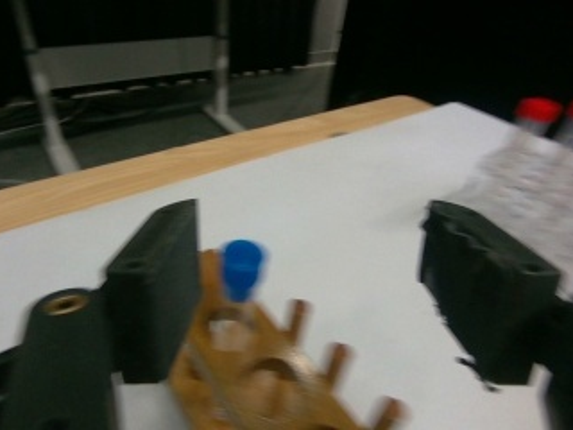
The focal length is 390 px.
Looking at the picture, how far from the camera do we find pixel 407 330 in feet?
0.894

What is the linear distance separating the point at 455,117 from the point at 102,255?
1.796 ft

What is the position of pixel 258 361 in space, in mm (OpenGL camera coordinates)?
(-11, -55, -147)

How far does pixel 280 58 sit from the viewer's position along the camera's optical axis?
255.4 cm

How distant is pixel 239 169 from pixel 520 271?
0.366 metres

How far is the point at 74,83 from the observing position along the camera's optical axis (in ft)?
4.938

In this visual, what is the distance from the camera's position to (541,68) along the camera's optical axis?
35.55 inches

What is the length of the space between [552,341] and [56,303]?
8.8 cm

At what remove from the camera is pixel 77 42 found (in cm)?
169.2

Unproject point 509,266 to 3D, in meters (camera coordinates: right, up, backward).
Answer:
(0.040, -0.009, -0.070)

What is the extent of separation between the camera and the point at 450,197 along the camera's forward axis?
0.420 metres

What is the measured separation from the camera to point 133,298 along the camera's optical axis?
70mm

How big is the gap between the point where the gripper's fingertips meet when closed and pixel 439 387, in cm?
18.2

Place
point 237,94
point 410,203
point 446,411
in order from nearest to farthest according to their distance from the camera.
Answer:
point 446,411
point 410,203
point 237,94

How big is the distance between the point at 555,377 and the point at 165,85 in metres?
2.394

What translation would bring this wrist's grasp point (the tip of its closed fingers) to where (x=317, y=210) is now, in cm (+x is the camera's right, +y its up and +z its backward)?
(2.3, 1.2, -26.0)

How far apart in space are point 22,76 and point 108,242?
76.54 inches

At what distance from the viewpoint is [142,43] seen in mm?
1561

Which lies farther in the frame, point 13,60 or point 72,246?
point 13,60

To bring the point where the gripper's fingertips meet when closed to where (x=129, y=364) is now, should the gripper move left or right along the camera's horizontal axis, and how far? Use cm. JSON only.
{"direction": "left", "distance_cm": 3.7}

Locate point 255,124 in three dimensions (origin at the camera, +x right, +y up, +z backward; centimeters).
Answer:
(-15.9, 45.5, -195.9)

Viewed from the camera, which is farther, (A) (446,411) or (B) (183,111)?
(B) (183,111)

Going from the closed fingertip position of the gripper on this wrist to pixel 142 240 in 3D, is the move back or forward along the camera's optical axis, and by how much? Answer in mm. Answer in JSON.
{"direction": "back", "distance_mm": 33}

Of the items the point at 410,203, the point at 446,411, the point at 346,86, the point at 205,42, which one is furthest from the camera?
the point at 205,42

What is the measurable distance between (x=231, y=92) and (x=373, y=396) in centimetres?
224.4

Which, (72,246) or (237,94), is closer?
(72,246)

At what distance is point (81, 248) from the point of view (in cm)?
29.8
